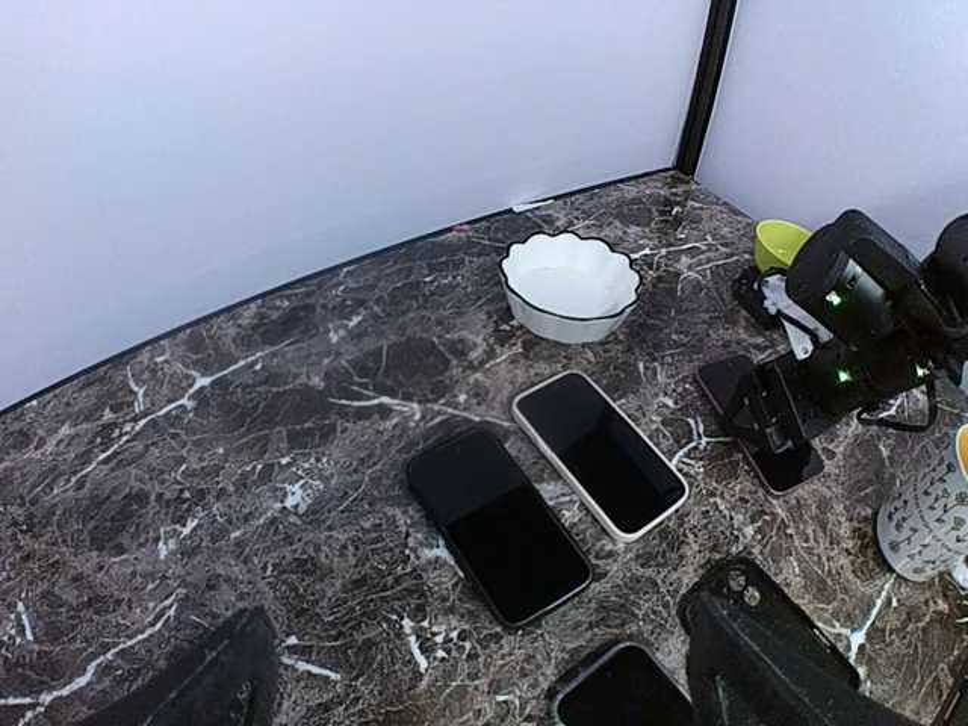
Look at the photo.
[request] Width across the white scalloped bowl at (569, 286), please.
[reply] 12.9 centimeters.
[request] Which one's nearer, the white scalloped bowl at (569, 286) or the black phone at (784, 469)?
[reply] The black phone.
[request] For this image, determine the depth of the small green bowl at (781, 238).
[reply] 58.4 centimeters.
